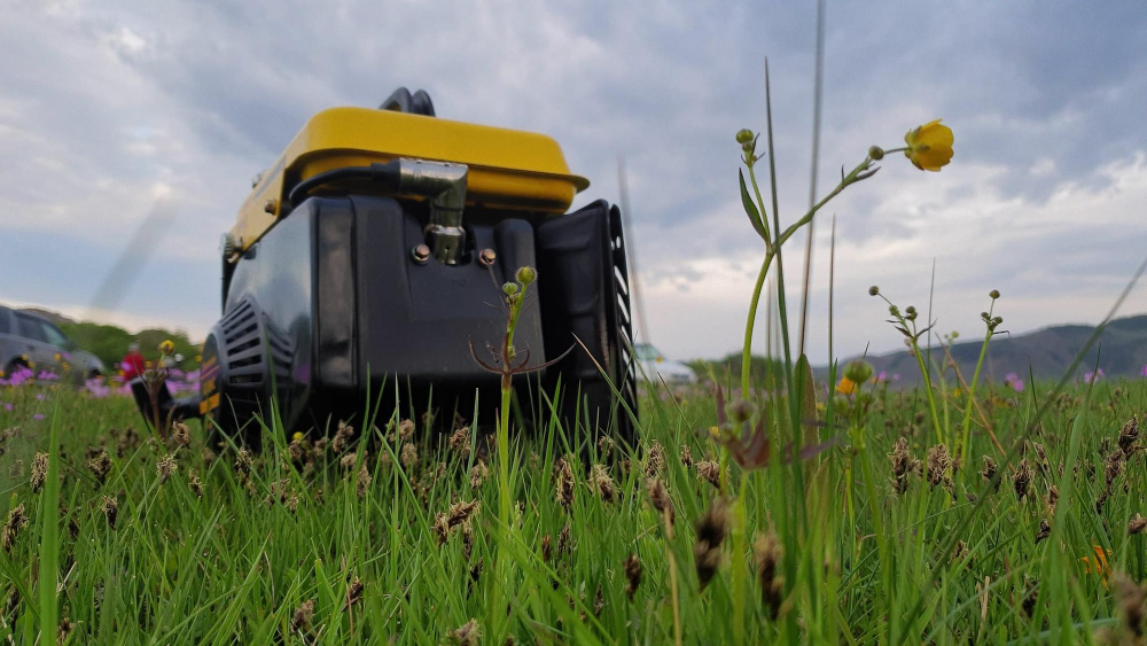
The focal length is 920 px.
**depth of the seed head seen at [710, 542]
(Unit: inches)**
approx. 9.8 in

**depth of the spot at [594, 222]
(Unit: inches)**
approx. 30.3 in

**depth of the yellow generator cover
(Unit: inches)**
approx. 32.7 in

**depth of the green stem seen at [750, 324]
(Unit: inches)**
approx. 13.2 in

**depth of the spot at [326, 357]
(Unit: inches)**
approx. 27.9 in

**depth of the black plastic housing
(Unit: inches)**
approx. 28.9 in

